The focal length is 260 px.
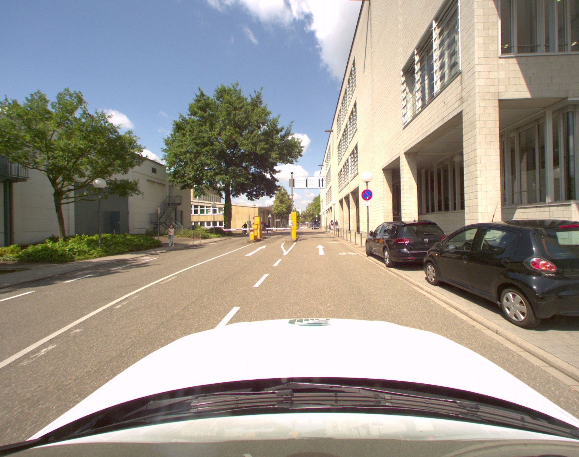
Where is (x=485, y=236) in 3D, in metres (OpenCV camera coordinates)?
(3.39, 0.13, 4.19)

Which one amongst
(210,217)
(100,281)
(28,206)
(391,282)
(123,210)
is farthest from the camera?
(210,217)

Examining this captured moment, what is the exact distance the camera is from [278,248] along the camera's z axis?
50.3 ft

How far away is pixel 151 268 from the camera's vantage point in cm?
950

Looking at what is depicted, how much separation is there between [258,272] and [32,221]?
17916mm

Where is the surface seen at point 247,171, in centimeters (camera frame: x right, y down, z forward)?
(-557, -768, 3530)

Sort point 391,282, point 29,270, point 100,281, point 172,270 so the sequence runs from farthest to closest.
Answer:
1. point 29,270
2. point 172,270
3. point 100,281
4. point 391,282

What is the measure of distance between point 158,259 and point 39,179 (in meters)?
12.5

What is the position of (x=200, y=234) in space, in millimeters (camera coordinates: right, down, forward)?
(-8760, 550, 26095)

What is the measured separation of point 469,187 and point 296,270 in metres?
5.81

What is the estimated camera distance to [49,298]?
6.01 meters

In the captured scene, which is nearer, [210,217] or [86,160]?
[86,160]

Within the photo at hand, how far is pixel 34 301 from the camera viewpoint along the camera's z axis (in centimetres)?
582

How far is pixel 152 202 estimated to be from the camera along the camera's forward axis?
29717 millimetres

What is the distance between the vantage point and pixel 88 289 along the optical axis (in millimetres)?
6729

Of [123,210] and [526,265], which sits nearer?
[526,265]

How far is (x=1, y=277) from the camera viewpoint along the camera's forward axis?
873cm

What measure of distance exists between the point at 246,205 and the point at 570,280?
49382 mm

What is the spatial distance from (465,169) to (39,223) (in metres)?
23.9

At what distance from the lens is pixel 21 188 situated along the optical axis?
54.7ft

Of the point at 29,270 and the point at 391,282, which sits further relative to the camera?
the point at 29,270

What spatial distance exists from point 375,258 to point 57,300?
9492 millimetres

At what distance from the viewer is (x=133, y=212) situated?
2656cm
